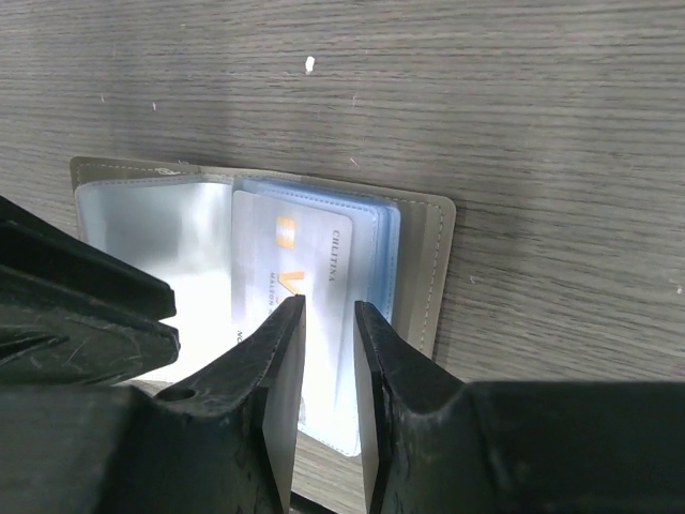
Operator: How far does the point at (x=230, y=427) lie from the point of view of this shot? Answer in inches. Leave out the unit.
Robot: 2.1
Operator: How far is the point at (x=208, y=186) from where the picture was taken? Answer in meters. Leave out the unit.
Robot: 0.178
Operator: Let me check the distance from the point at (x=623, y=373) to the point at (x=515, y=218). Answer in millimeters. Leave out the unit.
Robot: 57
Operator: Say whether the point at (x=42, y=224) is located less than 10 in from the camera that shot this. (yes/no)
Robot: Yes.
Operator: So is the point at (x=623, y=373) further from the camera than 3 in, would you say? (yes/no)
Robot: Yes.
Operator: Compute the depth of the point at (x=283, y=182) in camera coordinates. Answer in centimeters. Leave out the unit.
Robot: 17.2
